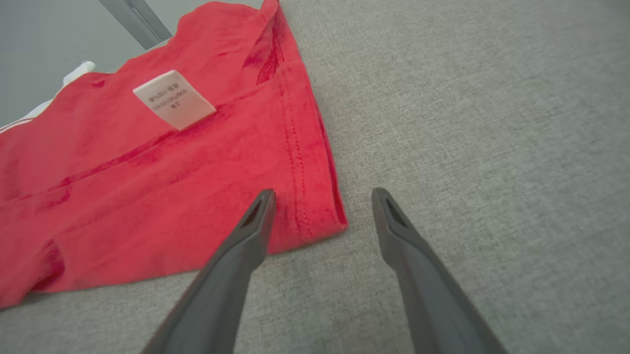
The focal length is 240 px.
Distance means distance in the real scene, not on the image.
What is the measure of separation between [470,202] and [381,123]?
59mm

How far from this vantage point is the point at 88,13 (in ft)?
1.535

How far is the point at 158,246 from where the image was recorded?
4.78 inches

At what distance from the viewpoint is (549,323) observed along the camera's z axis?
0.080m

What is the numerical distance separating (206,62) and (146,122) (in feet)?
0.217

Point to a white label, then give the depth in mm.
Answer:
(173, 99), 124 mm

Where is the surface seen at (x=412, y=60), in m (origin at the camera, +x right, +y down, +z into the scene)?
(0.061, -0.073, 0.152)

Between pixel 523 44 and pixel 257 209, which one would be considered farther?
pixel 523 44

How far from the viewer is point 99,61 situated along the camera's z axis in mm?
548

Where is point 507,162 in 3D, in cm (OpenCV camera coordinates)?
(8.7, -0.6, 10.8)

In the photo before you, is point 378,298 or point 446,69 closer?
point 378,298

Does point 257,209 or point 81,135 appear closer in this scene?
point 257,209

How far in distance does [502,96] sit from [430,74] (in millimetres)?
39

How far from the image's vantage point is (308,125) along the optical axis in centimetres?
12.5

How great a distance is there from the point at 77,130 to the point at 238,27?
0.163 meters

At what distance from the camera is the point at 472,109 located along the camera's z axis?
12.5 centimetres

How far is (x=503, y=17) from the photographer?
0.510 feet

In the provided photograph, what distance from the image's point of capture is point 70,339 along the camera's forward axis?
0.119 meters
